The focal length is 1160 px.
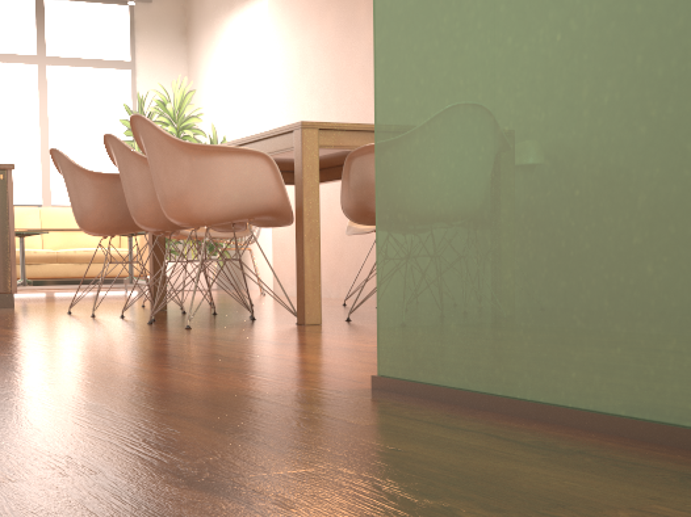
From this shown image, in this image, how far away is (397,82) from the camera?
2.18 metres

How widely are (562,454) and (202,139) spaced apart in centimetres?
1153

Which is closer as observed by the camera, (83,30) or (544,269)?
(544,269)

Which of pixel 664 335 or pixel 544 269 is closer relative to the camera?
pixel 664 335

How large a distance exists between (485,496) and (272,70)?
27.0 ft

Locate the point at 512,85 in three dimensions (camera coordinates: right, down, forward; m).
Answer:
(0.26, -0.27, 1.85)

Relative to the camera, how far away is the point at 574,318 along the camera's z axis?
5.62ft

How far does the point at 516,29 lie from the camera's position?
6.05 feet

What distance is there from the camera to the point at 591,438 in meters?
1.59

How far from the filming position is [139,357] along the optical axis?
123 inches

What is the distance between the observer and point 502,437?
1.61m

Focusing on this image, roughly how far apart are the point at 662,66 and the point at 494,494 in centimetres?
65

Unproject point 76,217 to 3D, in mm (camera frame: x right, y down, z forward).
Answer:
(-1388, -211, 5994)

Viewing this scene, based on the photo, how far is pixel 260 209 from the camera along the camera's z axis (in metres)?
4.74

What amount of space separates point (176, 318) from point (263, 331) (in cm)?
129

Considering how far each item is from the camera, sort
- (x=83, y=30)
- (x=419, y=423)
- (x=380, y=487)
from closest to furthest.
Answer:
(x=380, y=487) < (x=419, y=423) < (x=83, y=30)

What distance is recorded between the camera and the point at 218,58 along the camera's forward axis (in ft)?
40.3

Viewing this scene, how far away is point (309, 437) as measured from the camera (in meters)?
1.63

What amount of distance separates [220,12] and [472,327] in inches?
421

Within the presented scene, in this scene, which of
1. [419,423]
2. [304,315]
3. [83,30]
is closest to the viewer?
[419,423]

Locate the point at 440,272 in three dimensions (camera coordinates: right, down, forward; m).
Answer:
(0.17, 0.03, 2.05)

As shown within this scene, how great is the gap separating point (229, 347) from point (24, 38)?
9698 millimetres

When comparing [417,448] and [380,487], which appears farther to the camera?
[417,448]
